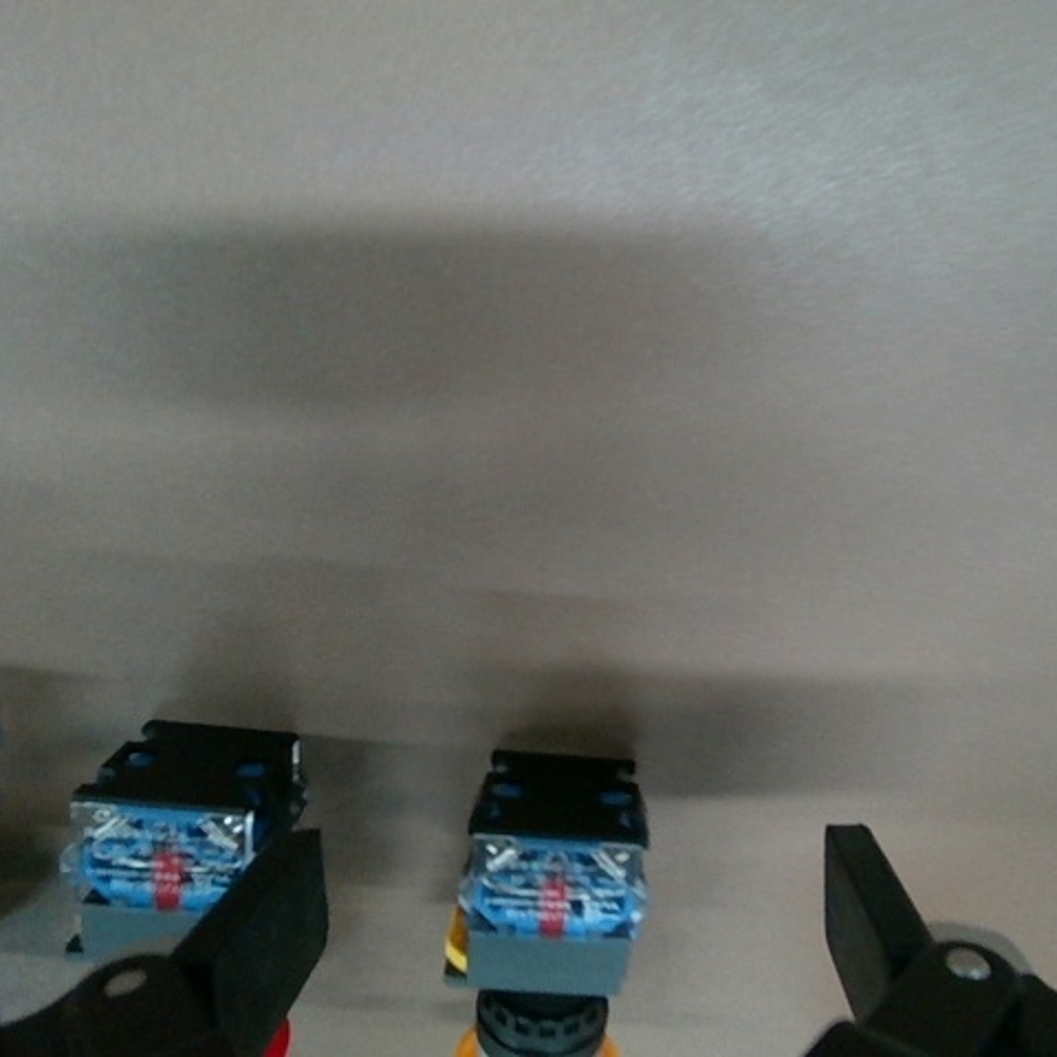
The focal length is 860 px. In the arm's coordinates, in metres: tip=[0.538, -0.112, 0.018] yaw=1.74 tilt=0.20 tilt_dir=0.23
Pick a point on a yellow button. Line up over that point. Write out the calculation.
Yellow button: pixel (556, 892)
Going straight down, the gripper lands at: (575, 826)
Offset right in the picture ~ -0.004 m
Offset up in the picture ~ -0.011 m
Picture right, in the arm's axes = (cos(yaw), sin(yaw)) = (cos(1.74), sin(1.74)) = (-0.168, 0.986)
Picture up, in the arm's axes = (-sin(yaw), cos(yaw)) = (-0.986, -0.168)
Move = offset right * picture right + offset up * picture up = -0.004 * (-0.168, 0.986) + (-0.011) * (-0.986, -0.168) = (0.012, -0.002) m
Goal = tip + move = (0.538, -0.112) + (0.012, -0.002) = (0.550, -0.114) m
Distance to move = sqrt(0.012**2 + (-0.002)**2) = 0.012 m
Lined up before moving (within 0.02 m)? 0.012 < 0.02, so yes
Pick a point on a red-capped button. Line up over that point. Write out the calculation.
Red-capped button: pixel (170, 846)
Going straight down, the gripper lands at: (575, 826)
Offset right in the picture ~ -0.079 m
Offset up in the picture ~ -0.002 m
Picture right, in the arm's axes = (cos(yaw), sin(yaw)) = (cos(1.74), sin(1.74)) = (-0.168, 0.986)
Picture up, in the arm's axes = (-sin(yaw), cos(yaw)) = (-0.986, -0.168)
Move = offset right * picture right + offset up * picture up = -0.079 * (-0.168, 0.986) + (-0.002) * (-0.986, -0.168) = (0.015, -0.078) m
Goal = tip + move = (0.538, -0.112) + (0.015, -0.078) = (0.553, -0.190) m
Distance to move = sqrt(0.015**2 + (-0.078)**2) = 0.079 m
Lined up before moving (within 0.02 m)? 0.079 >= 0.02, so no
